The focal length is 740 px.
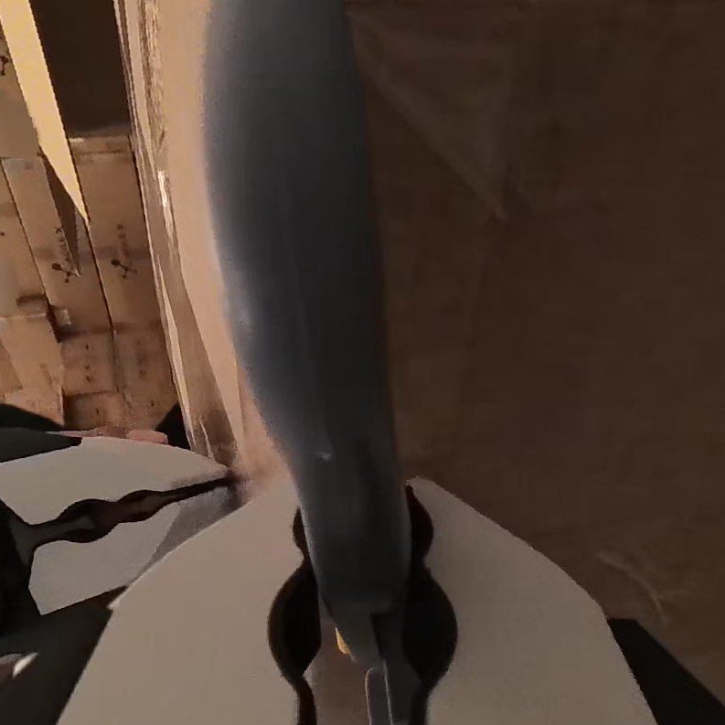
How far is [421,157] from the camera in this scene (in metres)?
0.136

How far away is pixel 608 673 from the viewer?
0.079m

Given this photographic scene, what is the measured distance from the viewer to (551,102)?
137 millimetres

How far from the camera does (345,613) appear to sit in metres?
0.096

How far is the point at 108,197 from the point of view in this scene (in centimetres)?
281.0

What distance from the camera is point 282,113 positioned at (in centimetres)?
6.2
